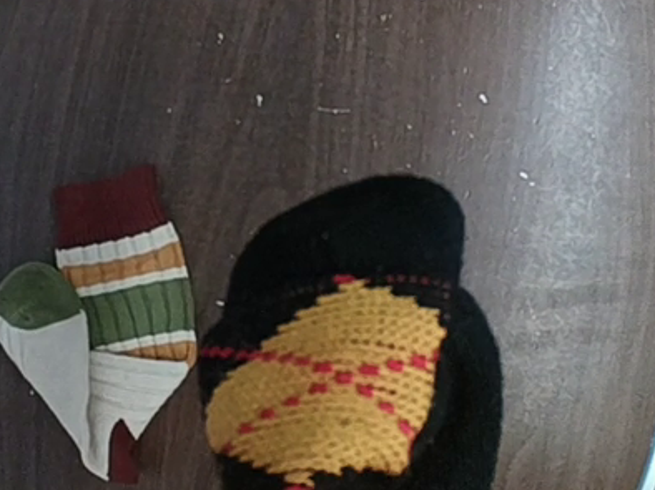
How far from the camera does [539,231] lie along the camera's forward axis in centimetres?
31.4

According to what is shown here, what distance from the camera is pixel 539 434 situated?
318 mm

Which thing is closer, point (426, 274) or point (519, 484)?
point (426, 274)

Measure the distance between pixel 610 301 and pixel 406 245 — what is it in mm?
276

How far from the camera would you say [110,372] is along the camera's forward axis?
1.047 feet

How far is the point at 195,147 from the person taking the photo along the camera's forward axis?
32.3cm

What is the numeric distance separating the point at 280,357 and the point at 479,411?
35mm

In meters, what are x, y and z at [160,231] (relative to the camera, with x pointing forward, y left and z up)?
(0.321, 0.099, 0.007)

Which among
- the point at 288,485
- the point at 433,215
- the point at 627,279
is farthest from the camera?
the point at 627,279

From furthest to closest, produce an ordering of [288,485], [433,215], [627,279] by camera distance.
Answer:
[627,279]
[433,215]
[288,485]

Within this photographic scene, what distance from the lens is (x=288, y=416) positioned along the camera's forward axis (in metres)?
0.074

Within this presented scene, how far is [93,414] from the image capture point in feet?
1.038

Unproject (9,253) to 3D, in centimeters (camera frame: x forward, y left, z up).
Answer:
(33.3, 21.2, -0.8)

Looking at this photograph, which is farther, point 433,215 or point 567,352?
point 567,352

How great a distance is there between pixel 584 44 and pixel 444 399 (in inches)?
12.00

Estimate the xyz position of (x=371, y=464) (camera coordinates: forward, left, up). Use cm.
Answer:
(7.1, -0.6, -2.9)

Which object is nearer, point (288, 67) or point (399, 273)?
point (399, 273)

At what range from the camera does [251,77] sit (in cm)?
32.0

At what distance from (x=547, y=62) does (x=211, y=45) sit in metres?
0.205

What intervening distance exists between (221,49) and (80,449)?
265mm

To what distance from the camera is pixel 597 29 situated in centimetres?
30.7

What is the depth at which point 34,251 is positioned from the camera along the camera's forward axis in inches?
13.07
